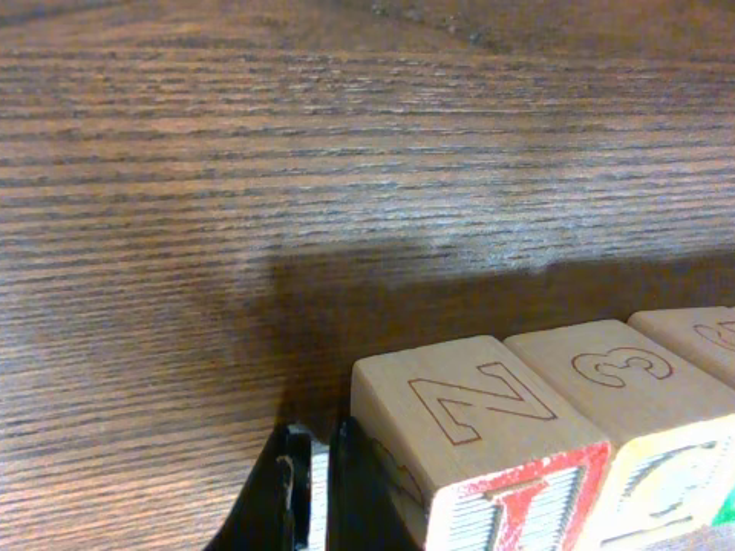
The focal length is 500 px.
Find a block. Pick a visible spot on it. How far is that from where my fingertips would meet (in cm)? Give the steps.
Where the fingertips would meet: pixel (295, 452), depth ≈ 9.5 cm
Block: pixel (493, 452), depth ≈ 7.2 cm
Forward = object depth - fingertip depth = 7.2 - 9.5 = -2.3 cm
Right of the fingertips ≈ 2.9 cm
Down from the fingertips ≈ -0.8 cm
Straight-line distance = √(forward² + right² + down²) = √((-2.3)² + 2.9² + (-0.8)²) = 3.8 cm
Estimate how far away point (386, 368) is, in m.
0.088
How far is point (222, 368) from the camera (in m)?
0.086
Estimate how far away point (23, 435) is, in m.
0.081
